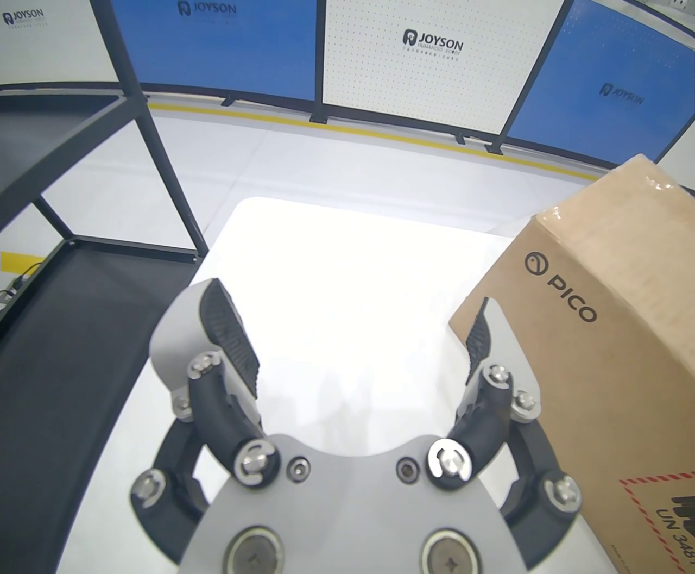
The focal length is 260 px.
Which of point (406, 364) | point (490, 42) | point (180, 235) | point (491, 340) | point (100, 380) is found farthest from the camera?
point (490, 42)

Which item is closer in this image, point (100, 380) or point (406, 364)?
point (406, 364)

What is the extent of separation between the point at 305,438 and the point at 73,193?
6.028 ft

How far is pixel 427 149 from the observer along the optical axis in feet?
6.605

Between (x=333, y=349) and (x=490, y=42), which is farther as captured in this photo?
(x=490, y=42)

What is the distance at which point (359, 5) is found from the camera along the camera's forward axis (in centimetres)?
150.0

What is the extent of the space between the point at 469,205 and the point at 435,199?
0.720 ft

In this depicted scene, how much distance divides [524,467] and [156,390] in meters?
0.293

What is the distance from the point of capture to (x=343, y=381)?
0.263 meters

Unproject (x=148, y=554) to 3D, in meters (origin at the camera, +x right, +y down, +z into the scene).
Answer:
(-0.151, 0.196, 0.168)

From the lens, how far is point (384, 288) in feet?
1.108

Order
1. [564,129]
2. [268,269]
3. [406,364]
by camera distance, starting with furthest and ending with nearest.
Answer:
[564,129]
[268,269]
[406,364]

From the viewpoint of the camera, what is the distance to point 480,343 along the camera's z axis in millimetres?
97

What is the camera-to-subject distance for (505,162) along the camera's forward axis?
2.059m

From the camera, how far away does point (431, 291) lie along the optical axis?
34.4 cm

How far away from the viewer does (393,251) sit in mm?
378

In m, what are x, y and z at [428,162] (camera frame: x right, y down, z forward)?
(0.543, -0.912, 1.886)

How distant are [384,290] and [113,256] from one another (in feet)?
2.242

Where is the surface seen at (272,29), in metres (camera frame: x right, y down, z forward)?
(-0.538, -1.692, 1.598)

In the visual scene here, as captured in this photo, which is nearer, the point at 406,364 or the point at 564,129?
the point at 406,364

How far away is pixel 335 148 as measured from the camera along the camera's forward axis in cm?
183.3

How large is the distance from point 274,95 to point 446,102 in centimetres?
130.9

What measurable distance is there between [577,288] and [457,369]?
150mm
